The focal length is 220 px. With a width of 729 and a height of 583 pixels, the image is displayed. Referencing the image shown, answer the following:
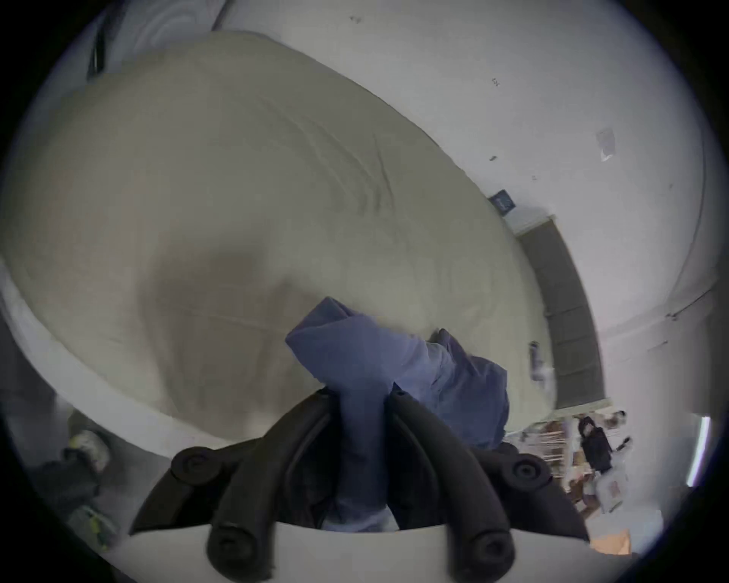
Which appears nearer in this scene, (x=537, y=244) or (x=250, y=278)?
(x=250, y=278)

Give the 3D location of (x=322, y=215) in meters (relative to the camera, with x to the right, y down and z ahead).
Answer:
(-0.055, -0.099, 0.264)

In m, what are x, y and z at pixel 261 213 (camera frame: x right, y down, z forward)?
(-0.117, -0.088, 0.213)

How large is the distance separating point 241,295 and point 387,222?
251 millimetres

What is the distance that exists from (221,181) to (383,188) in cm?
27.7

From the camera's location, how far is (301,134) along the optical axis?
293mm

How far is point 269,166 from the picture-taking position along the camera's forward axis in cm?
23.7

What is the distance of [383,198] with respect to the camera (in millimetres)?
360

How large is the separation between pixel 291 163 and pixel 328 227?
4.58 inches

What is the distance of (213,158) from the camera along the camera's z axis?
19.0 centimetres

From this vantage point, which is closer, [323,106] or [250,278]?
[250,278]

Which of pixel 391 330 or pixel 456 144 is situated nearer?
pixel 391 330

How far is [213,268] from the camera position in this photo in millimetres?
169

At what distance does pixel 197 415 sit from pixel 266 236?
0.610ft

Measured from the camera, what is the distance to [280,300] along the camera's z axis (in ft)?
0.655

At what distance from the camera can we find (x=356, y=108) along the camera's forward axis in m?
0.485

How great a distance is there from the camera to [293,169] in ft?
0.848

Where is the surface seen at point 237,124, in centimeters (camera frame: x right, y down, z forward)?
(-19.3, -25.6, 22.2)

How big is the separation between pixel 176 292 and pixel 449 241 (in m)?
0.497

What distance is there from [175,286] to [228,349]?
76 mm

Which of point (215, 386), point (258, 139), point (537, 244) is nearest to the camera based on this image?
point (215, 386)

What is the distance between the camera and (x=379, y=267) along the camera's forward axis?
296 mm

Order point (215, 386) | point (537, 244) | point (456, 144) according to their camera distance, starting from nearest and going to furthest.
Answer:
point (215, 386) → point (456, 144) → point (537, 244)
